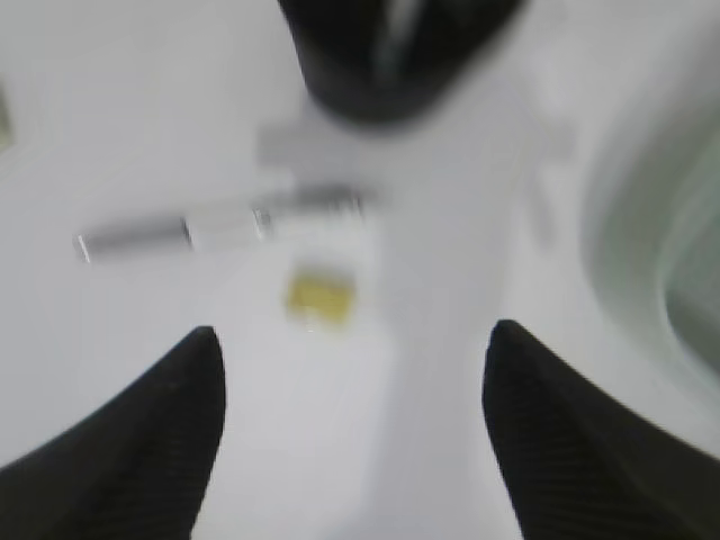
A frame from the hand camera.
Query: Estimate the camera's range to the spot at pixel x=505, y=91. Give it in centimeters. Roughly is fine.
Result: approximately 27 centimeters
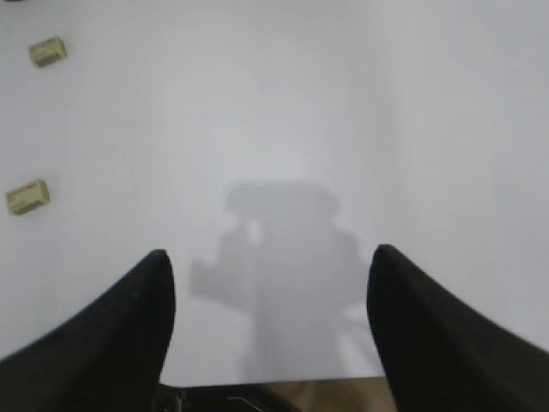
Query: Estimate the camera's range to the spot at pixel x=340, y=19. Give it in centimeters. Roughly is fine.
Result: approximately 39 centimeters
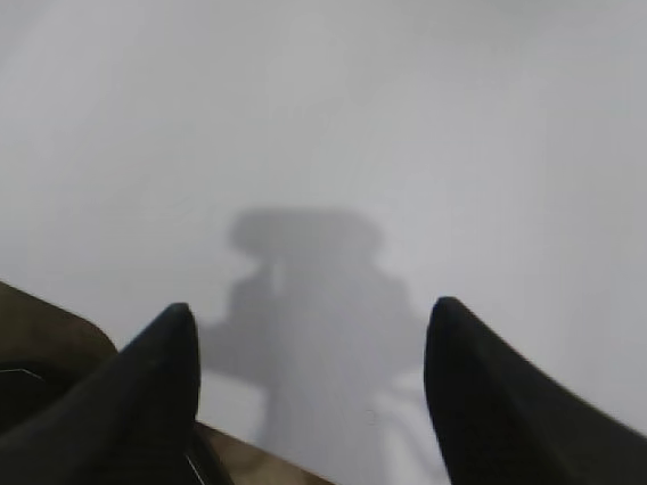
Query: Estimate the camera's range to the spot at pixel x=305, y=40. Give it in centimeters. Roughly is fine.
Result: approximately 37 centimeters
